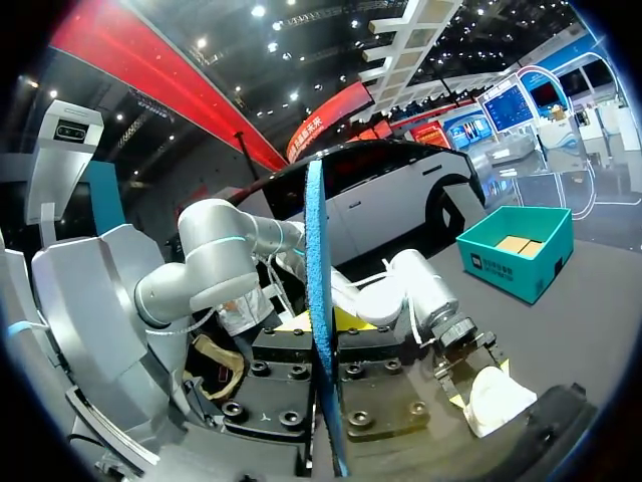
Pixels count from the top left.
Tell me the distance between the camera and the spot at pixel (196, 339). 5.3 ft
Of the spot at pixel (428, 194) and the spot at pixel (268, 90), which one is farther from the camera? the spot at pixel (268, 90)
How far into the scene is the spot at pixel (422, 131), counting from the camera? 19.8 ft
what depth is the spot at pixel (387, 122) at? 21.1 ft
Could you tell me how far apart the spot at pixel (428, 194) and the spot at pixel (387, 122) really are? 16.8 ft
